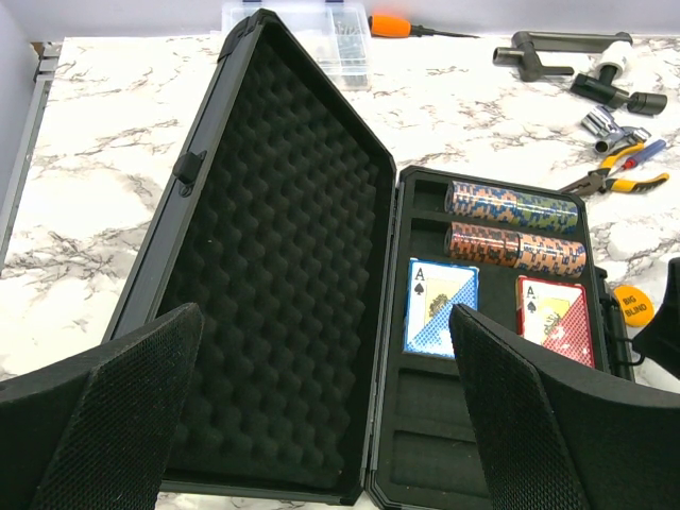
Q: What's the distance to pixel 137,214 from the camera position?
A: 46.7 centimeters or so.
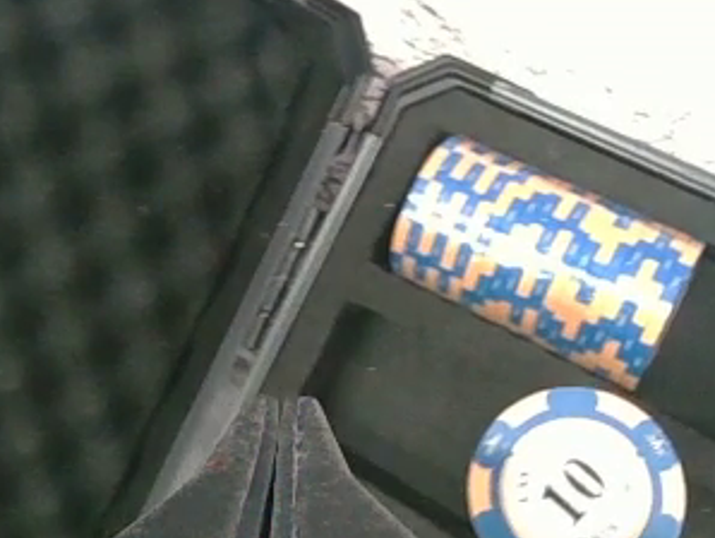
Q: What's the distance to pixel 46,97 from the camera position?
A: 23.8 centimeters or so.
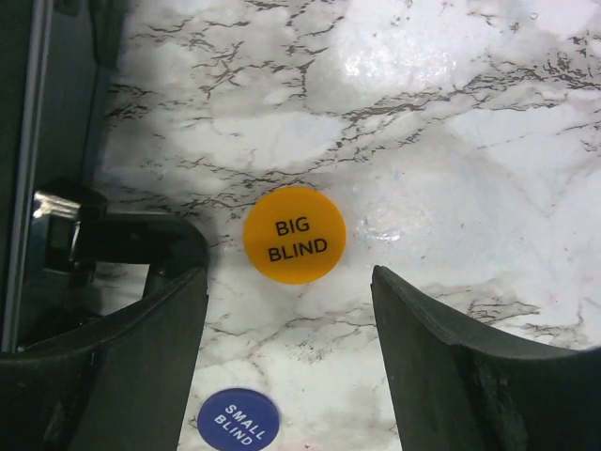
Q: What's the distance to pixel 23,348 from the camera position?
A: 13.8 centimeters or so.
